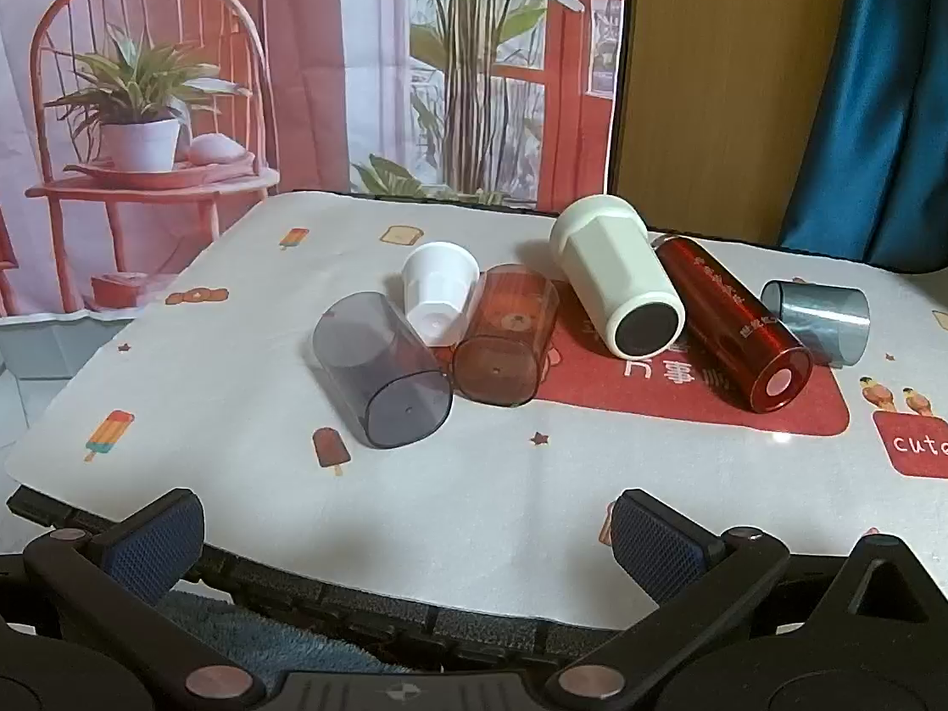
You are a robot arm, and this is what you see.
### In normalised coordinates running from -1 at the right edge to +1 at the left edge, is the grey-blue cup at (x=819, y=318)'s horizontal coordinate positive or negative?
negative

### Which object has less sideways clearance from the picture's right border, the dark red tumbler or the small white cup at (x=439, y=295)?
the dark red tumbler

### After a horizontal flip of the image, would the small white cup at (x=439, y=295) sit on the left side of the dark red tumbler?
no

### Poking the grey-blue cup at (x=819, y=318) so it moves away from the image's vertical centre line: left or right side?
left

